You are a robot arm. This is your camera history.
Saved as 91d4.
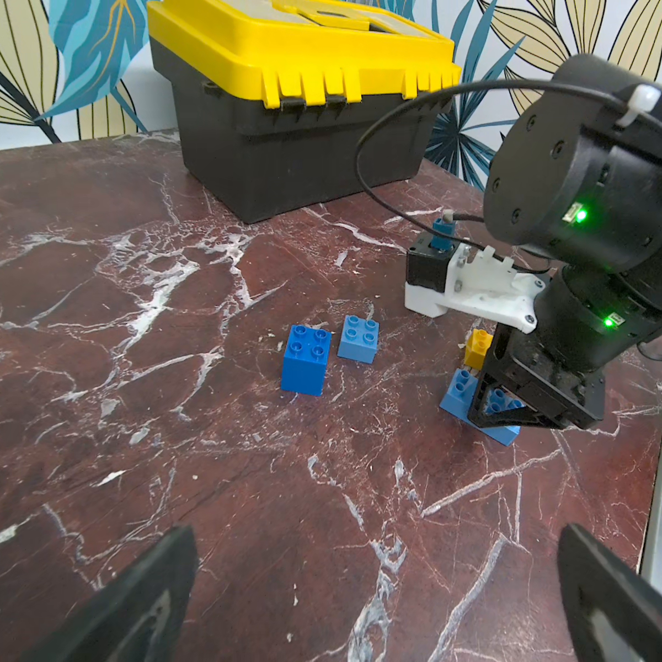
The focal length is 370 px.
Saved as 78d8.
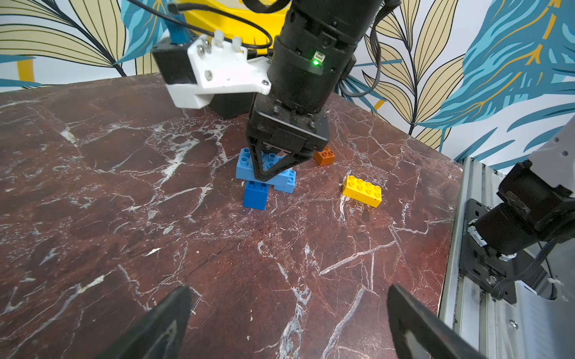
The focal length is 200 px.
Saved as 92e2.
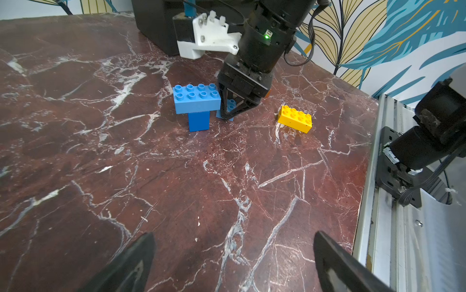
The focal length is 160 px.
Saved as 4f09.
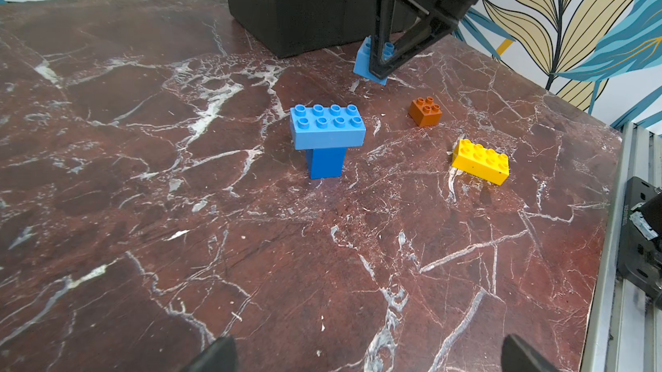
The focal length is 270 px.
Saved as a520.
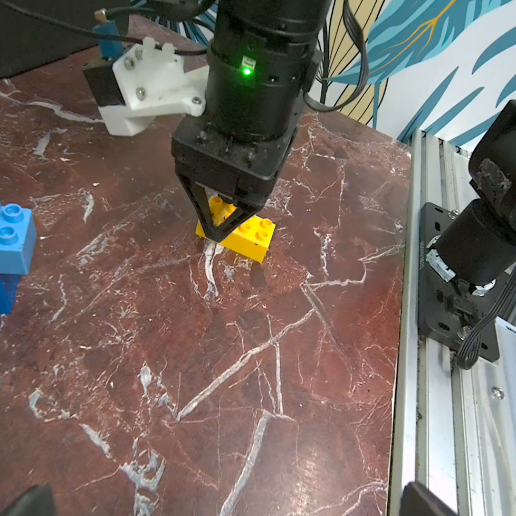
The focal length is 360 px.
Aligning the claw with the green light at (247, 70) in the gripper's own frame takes 1 cm to the right and 10 cm up.
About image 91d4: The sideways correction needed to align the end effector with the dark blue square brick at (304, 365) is 5 cm to the left.
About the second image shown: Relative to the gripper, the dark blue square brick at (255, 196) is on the left.
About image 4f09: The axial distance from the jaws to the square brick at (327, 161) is 19 cm.
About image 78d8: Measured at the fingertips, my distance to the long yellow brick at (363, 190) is 29 cm.
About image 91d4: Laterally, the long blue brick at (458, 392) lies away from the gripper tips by 7 cm to the right.
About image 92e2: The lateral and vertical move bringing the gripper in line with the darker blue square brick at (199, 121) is 5 cm to the left and 0 cm up.
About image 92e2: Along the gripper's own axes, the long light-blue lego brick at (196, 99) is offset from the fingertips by 5 cm to the left, 4 cm up and 16 cm forward.
